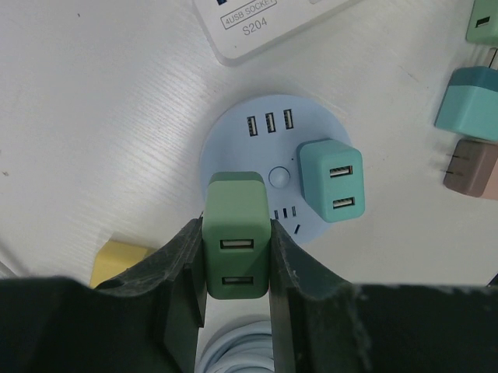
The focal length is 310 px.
The span of the dark green USB plug located at (x=233, y=210) along its longest direction is 6 cm.
The picture puts the teal plug located at (x=333, y=178) at a depth of 16 cm.
Of the two, the dark green USB plug located at (x=233, y=210) and the round pale-blue socket hub located at (x=240, y=147), the one nearest the camera is the dark green USB plug.
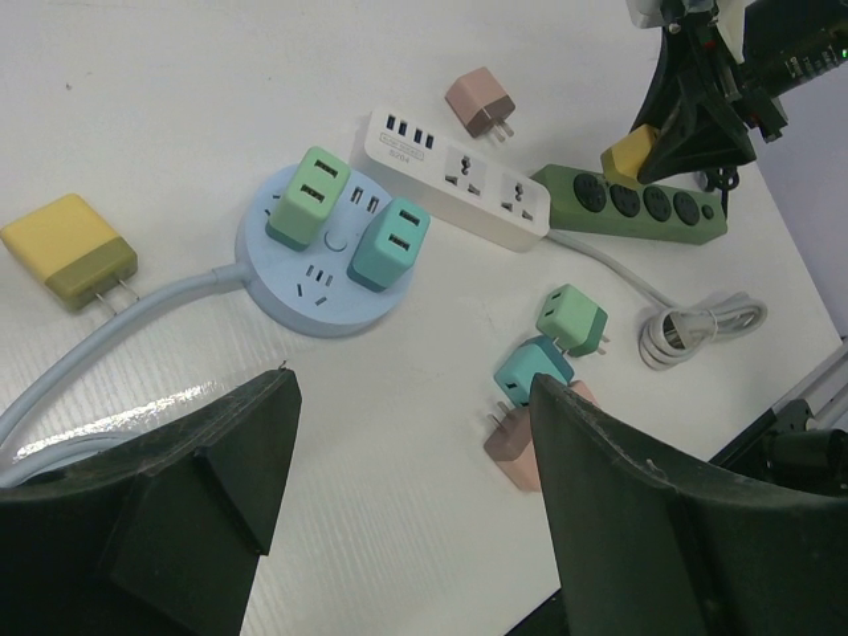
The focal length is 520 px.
The picture puts the brown-pink plug located at (x=480, y=100) at a depth of 41 cm.
Of the two, the white power strip located at (x=457, y=179) and the round blue hub located at (x=319, y=284), the one nearest the camera is the round blue hub.
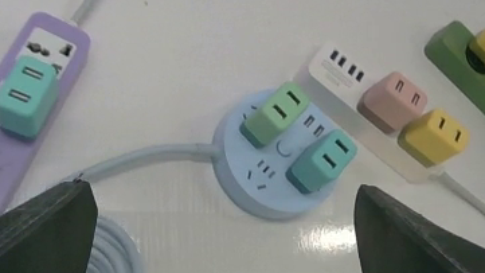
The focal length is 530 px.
The picture puts the teal plug located at (x=26, y=101) at a depth of 32 cm.
